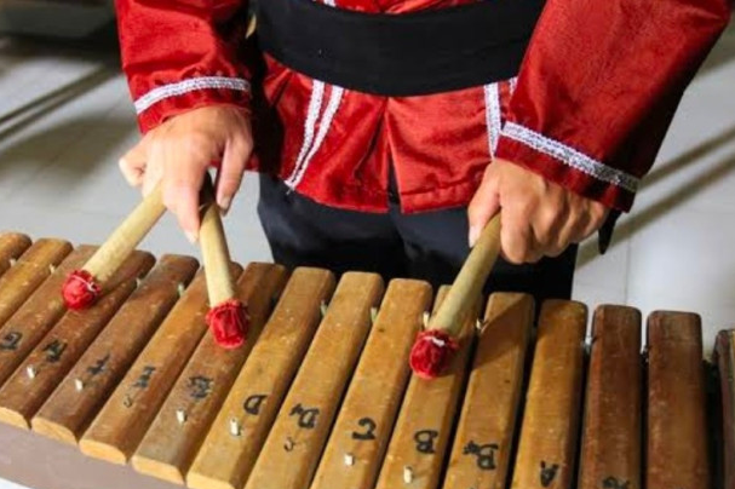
- How far from the camera would you say the mallet located at <455, 306> is? Round it.
- It's about 109 cm away.
- Which one is deeper in the image, the black pants or the wooden key bar located at <418, 454>?
- The black pants sits farther back.
